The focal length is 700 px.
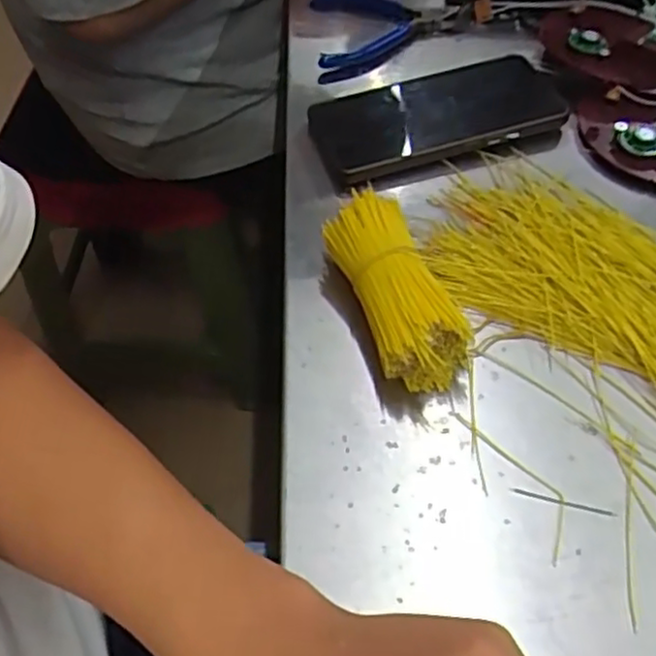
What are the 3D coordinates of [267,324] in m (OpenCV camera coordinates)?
(-0.108, -0.007, 1.267)

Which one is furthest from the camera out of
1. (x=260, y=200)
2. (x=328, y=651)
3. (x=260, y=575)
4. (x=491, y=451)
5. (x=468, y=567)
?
(x=260, y=200)

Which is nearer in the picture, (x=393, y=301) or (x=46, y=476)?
(x=46, y=476)

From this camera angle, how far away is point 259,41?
733 mm

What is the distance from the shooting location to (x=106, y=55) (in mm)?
715

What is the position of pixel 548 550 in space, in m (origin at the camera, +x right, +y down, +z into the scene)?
(0.097, 0.098, 0.307)

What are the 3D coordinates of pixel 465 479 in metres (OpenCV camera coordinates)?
(0.065, 0.071, 0.329)

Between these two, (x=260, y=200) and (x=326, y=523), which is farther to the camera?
(x=260, y=200)

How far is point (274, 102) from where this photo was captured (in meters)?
0.788

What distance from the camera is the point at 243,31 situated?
2.357 feet

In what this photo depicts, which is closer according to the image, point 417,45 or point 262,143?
point 417,45

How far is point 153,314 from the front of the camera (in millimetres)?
1377

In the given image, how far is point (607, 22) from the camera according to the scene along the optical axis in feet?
1.607

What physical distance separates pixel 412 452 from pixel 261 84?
54.4 centimetres

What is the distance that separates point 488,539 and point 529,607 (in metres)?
0.032

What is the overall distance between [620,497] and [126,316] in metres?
1.208

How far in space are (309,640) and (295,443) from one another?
4.49 inches

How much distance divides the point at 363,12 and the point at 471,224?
287 millimetres

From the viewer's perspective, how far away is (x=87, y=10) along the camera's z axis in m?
0.537

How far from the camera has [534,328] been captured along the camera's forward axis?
0.371 m

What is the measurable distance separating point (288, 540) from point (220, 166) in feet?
1.952

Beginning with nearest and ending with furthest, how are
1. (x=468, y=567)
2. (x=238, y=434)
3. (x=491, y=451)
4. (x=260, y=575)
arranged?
(x=260, y=575) → (x=468, y=567) → (x=491, y=451) → (x=238, y=434)

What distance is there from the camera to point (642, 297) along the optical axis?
0.369 meters
